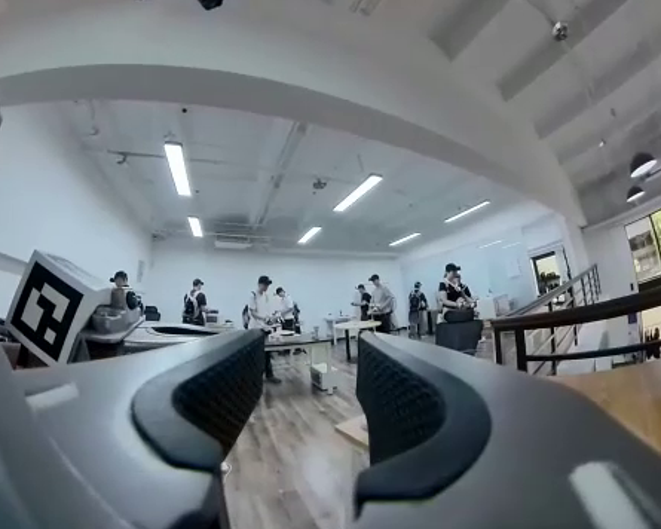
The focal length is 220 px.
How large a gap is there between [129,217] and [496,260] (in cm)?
896.0

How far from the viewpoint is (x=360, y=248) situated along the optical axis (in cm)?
698.1

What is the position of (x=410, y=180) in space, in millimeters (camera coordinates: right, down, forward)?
(1854, -1852, 4745)

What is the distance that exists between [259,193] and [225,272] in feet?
8.773

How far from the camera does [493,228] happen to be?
17.511 feet

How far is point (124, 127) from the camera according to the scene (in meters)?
1.912

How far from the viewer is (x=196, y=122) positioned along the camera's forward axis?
2.238 m

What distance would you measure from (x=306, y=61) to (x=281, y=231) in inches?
216.00

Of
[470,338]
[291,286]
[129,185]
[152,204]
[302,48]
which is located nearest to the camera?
[302,48]

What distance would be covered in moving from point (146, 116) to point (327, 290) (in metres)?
5.851

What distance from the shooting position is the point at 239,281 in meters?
5.934

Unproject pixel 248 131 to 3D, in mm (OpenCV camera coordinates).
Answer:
(-1119, -1821, 2622)

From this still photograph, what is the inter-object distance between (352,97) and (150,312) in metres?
6.354

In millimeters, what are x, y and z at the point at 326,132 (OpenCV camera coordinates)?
(-40, -1994, 3050)

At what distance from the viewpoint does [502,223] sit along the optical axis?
16.811ft

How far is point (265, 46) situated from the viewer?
2.571ft

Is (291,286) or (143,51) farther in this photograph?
(291,286)

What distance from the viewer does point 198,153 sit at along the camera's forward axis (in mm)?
2832

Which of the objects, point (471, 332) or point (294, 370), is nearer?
point (471, 332)

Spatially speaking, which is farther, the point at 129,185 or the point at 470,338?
the point at 129,185

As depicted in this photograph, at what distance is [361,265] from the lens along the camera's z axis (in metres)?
7.167

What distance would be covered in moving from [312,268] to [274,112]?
5804 millimetres

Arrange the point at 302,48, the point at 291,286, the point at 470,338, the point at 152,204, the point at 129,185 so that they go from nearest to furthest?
the point at 302,48 < the point at 470,338 < the point at 129,185 < the point at 152,204 < the point at 291,286
